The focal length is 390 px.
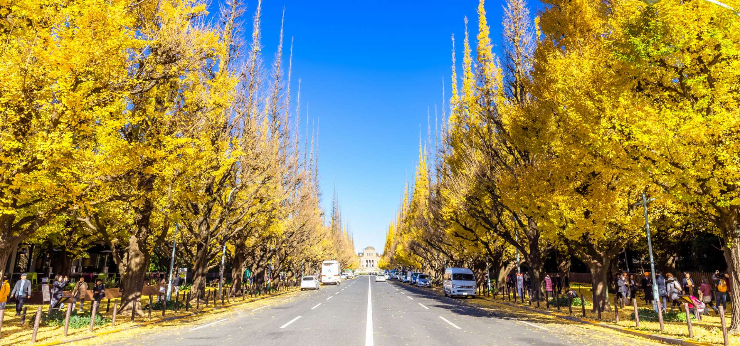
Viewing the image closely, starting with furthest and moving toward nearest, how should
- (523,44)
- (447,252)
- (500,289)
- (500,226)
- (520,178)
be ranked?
1. (447,252)
2. (500,289)
3. (500,226)
4. (523,44)
5. (520,178)

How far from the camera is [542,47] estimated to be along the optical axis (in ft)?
56.5

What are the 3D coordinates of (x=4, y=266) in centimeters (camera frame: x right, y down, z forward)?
(-944, 240, 1018)

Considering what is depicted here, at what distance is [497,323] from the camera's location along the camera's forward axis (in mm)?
13273

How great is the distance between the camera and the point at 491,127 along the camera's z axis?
70.0 feet

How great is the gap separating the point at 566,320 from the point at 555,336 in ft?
16.8

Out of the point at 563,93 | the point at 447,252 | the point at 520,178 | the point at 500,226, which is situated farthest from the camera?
the point at 447,252

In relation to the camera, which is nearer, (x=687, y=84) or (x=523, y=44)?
(x=687, y=84)

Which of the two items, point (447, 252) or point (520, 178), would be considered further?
point (447, 252)

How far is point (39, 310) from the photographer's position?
9.43m

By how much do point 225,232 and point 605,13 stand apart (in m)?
19.1

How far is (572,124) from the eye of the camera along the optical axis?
1236 centimetres

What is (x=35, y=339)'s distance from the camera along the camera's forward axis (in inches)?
373

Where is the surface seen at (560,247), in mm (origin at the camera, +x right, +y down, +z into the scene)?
(9790, 3851, 20250)

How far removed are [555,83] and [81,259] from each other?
48.5m

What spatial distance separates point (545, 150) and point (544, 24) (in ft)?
20.3

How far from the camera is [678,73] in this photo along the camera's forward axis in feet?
34.3

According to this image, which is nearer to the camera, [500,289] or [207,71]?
[207,71]

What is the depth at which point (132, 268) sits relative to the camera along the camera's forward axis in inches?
567

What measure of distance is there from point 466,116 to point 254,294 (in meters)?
20.3

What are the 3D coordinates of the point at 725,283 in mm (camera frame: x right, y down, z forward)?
(12127, 3784, 13461)

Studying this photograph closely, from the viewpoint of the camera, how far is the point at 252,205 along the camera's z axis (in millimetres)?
21953

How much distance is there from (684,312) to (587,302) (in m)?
7.63
